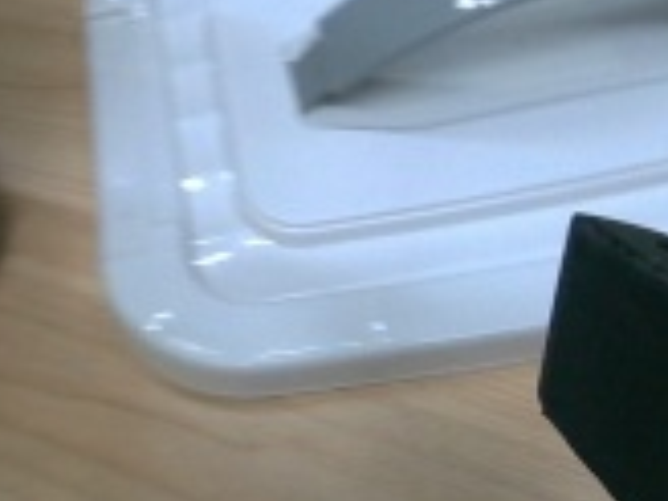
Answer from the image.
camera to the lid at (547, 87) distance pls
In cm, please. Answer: Approximately 24 centimeters
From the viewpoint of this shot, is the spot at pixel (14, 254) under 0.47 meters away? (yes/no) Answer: Yes
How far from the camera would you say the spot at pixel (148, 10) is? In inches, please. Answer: Approximately 11 inches
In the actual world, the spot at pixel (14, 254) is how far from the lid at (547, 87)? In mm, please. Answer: Approximately 149 millimeters
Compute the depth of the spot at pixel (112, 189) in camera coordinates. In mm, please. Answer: Approximately 234 millimeters
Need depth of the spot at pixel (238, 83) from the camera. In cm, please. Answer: Approximately 25 centimeters
